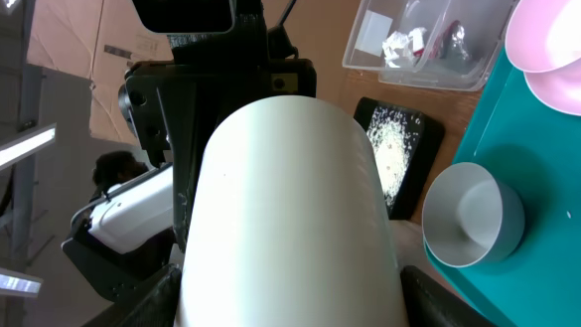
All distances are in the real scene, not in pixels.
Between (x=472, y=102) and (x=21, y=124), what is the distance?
395.5cm

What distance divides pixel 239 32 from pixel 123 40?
0.864 meters

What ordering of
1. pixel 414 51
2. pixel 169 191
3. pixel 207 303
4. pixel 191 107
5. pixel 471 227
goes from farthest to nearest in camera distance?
pixel 414 51, pixel 471 227, pixel 169 191, pixel 191 107, pixel 207 303

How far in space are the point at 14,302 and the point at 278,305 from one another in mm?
4760

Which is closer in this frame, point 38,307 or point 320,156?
point 320,156

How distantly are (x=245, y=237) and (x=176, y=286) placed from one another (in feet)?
0.093

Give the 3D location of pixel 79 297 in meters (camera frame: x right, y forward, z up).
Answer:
(-2.461, 3.728, -1.568)

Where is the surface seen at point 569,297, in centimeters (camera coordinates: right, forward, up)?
(24.5, 28.1, -11.8)

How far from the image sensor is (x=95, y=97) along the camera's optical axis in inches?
33.71

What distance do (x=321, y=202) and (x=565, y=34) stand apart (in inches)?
15.44

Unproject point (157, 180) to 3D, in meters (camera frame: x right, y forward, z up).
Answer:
(-0.133, 0.321, -0.017)

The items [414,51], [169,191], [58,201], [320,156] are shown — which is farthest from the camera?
[58,201]

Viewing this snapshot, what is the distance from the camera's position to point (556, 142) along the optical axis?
0.323m

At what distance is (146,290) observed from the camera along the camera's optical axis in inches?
2.93

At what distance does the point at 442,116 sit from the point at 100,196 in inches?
19.17

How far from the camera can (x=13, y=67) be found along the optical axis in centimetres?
292.7

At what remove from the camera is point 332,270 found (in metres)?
0.070

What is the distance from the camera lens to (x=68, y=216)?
3.548 meters

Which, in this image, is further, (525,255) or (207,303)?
(525,255)

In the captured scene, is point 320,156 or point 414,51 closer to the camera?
point 320,156

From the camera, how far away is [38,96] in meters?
3.223

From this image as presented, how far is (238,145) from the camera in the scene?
3.78 inches

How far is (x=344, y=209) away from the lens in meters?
0.081
